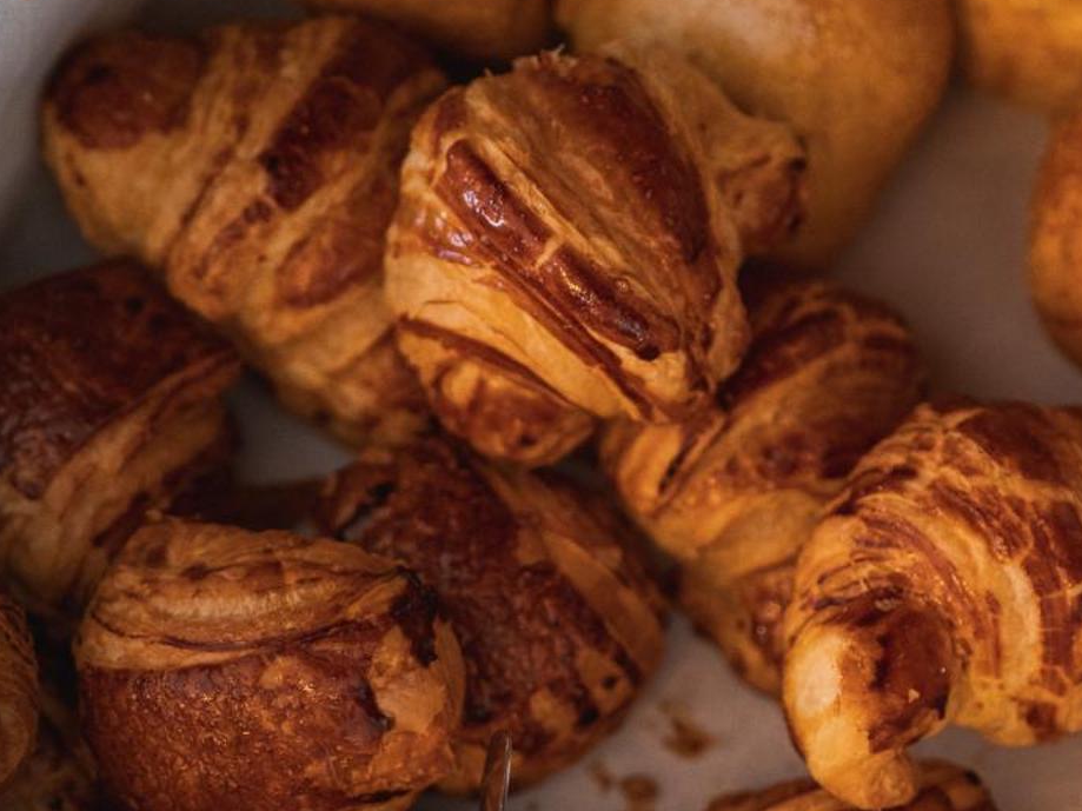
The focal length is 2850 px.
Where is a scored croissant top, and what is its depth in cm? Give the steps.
Location: (256, 192)
Edges: (138, 32), (420, 423)
Size in the image = sqrt((420 - 138)**2 + (423 - 32)**2) = 482 px
Actual size ~ 9.4 cm
Distance from the camera = focal length * actual size / size in the image = 2850 * 9.4 / 482 = 55.6 cm
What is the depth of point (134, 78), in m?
0.553
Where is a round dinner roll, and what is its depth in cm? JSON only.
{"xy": [767, 1], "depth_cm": 56.3}
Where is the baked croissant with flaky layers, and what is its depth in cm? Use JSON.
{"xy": [981, 590], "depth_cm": 52.5}
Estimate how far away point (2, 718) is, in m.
0.512
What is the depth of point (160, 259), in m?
0.555
